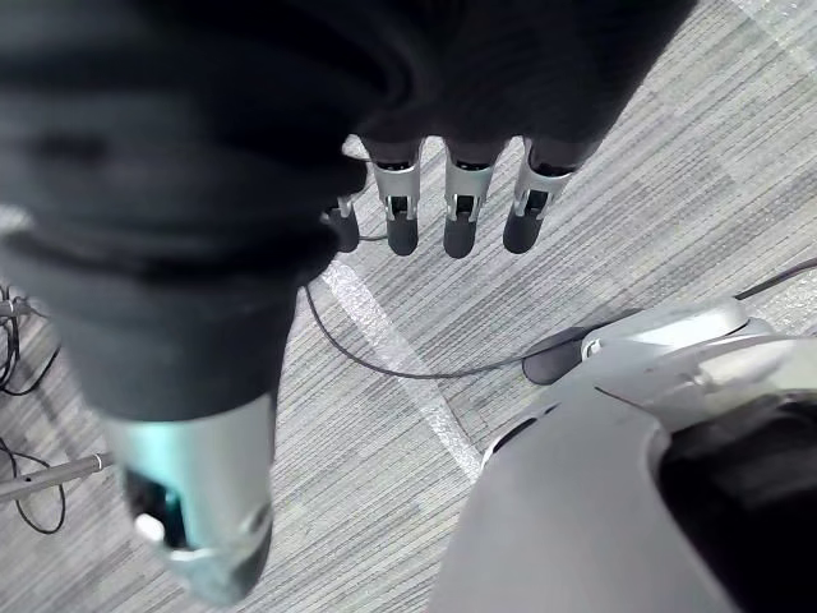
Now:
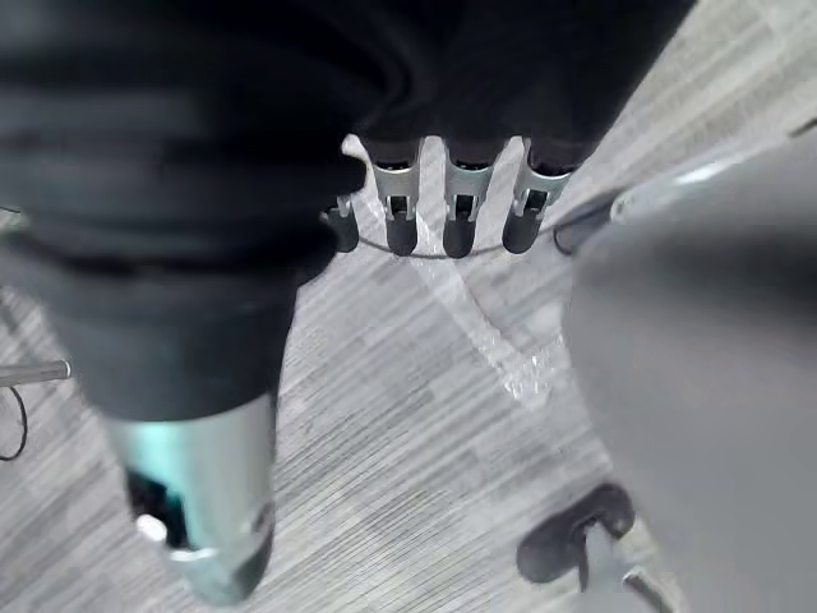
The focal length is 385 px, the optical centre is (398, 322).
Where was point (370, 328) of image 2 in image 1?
[363, 441]
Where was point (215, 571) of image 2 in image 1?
on the gripper
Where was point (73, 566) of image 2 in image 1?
out of view
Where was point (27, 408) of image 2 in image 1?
[65, 489]
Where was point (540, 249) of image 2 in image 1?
[516, 380]
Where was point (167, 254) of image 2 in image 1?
on the gripper
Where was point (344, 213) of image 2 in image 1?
on the gripper
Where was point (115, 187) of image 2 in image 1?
on the gripper
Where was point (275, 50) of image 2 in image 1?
on the gripper
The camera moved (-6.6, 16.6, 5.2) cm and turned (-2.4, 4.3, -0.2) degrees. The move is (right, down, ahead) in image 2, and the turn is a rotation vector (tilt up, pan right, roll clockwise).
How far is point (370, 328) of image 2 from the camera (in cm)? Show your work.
In image 1: (363, 441)
Lens distortion: small
Without the rotation = (363, 441) rotated by (2.4, -4.3, 0.2) degrees = (334, 424)
Parallax in y = 424 - 328 = 96 px
Pixels from centre = 424 - 322 = 102 px
Depth = (focal length * move down - pixels from centre * move ahead) / parallax = (385 * 16.6 - 102 * 5.2) / 96 = (6391 - 530.4) / 96 = 5860.6 / 96 = 61.0 cm
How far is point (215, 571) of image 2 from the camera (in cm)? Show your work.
In image 1: it moves with the camera, so can't triangulate
Estimated depth: about 7.1 cm
